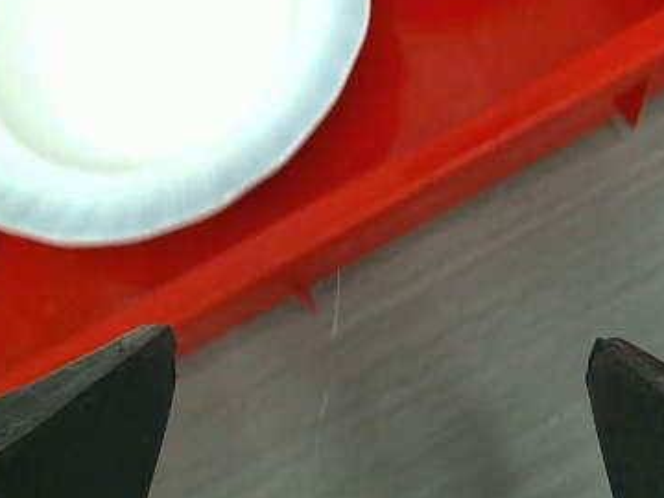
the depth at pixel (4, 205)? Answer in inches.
11.5
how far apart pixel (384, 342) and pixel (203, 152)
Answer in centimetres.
10.5
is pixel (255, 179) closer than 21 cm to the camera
no
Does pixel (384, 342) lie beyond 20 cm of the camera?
yes
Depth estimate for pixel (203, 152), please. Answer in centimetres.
29.5
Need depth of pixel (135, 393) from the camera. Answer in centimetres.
13.1
